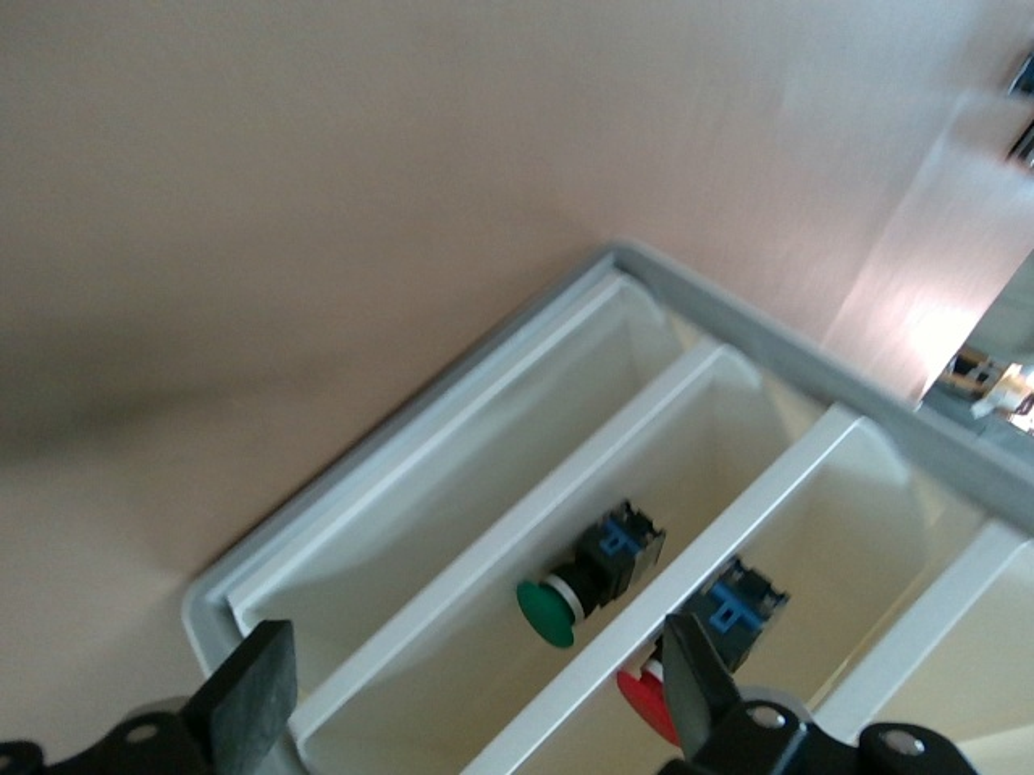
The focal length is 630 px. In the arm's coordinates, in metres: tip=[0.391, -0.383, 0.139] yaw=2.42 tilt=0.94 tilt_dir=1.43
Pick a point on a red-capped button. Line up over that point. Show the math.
Red-capped button: at (645, 698)
Spot straight below the gripper: (268, 338)
Error right in the picture ≈ 0.056 m
Error up in the picture ≈ -0.108 m
Picture right, in the arm's axes = (cos(yaw), sin(yaw)) = (cos(2.42), sin(2.42)) = (-0.751, 0.661)
Picture up, in the arm's axes = (-sin(yaw), cos(yaw)) = (-0.661, -0.751)
Move = error right · picture right + error up · picture up = 0.056 · (-0.751, 0.661) + (-0.108) · (-0.661, -0.751) = (0.029, 0.118) m
Goal = tip + move = (0.391, -0.383) + (0.029, 0.118) = (0.420, -0.265) m
Length of the move = √(0.029² + 0.118²) = 0.122 m
Lined up already (within 0.02 m)? 0.122 ≥ 0.02, so no
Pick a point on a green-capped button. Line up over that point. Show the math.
Green-capped button: at (559, 609)
Spot straight below the gripper: (268, 338)
Error right in the picture ≈ 0.059 m
Error up in the picture ≈ -0.129 m
Picture right, in the arm's axes = (cos(yaw), sin(yaw)) = (cos(2.42), sin(2.42)) = (-0.751, 0.661)
Picture up, in the arm's axes = (-sin(yaw), cos(yaw)) = (-0.661, -0.751)
Move = error right · picture right + error up · picture up = 0.059 · (-0.751, 0.661) + (-0.129) · (-0.661, -0.751) = (0.041, 0.136) m
Goal = tip + move = (0.391, -0.383) + (0.041, 0.136) = (0.432, -0.247) m
Length of the move = √(0.041² + 0.136²) = 0.142 m
Lined up already (within 0.02 m)? 0.142 ≥ 0.02, so no
